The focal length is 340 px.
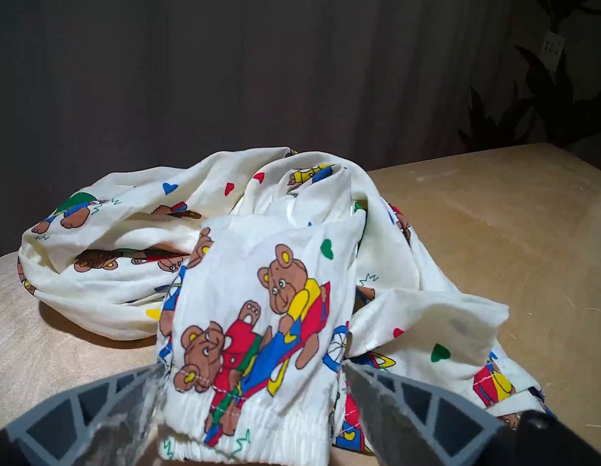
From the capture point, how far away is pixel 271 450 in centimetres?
10.3

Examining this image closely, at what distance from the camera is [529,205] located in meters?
0.473

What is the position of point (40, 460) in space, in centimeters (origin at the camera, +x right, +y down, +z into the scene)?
(-5.2, 4.6, 5.2)

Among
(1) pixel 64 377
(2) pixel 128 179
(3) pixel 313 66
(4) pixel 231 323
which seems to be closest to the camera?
(4) pixel 231 323

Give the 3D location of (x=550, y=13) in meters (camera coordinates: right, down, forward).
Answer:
(0.853, -0.754, 1.022)

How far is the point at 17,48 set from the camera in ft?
1.675

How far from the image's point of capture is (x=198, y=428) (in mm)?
94

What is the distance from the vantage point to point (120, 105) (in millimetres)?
675

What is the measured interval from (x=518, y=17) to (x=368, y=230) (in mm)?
1606

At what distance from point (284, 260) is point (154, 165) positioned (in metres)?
0.766

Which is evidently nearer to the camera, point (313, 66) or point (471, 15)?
point (313, 66)

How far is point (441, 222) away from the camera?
0.377 meters

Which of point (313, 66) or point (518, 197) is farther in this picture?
point (313, 66)

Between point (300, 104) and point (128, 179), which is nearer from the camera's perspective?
point (128, 179)

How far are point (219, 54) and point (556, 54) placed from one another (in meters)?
1.110

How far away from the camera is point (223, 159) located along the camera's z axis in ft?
0.703

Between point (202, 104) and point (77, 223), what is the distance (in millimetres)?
717

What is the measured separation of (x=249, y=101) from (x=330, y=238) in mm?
812

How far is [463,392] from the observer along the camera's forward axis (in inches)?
6.07

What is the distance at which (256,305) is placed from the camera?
0.112 meters

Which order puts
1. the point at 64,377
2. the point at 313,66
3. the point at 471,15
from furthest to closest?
the point at 471,15 > the point at 313,66 > the point at 64,377

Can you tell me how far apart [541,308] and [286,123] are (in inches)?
32.40

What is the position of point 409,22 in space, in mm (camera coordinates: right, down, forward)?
(331, -636, 1015)
